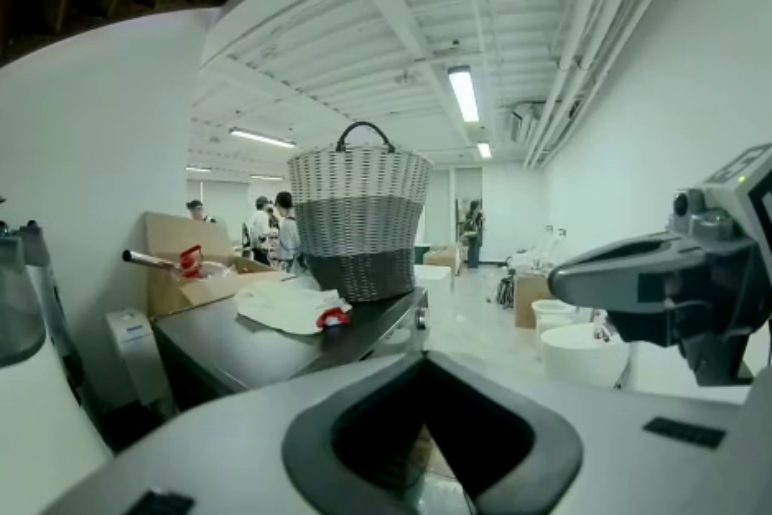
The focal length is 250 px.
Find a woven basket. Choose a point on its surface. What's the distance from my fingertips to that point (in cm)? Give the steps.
Where the fingertips would meet: at (435, 342), depth ≈ 11.0 cm
Woven basket: at (358, 196), depth ≈ 60.8 cm
Ahead = object depth − fingertip depth = 60.8 − 11.0 = 49.8 cm
Right of the fingertips ≈ -16.0 cm
Down from the fingertips ≈ -13.3 cm
Total distance = √(ahead² + right² + down²) = √(49.8² + (-16.0)² + (-13.3)²) = 54.0 cm
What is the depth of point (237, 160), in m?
4.35
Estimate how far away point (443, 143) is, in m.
4.65
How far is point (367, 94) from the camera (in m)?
2.94
